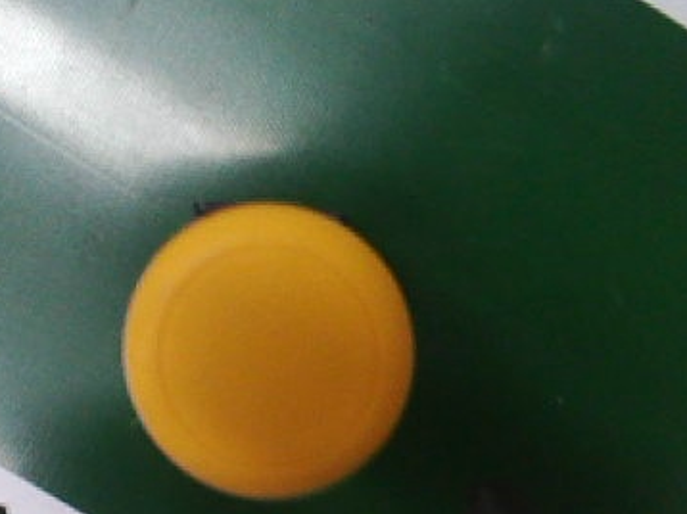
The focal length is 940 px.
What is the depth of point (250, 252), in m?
0.134
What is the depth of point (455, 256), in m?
0.194
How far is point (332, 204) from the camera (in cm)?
19.3
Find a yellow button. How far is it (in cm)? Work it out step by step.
Position in the image: (267, 351)
Opposite edges: (268, 204), (268, 497)
Span in pixels = 497 - 204 = 293 px
Physical span ≈ 4.3 cm
Depth = focal length × physical span / span in pixels = 940 × 4.3 / 293 = 13.8 cm
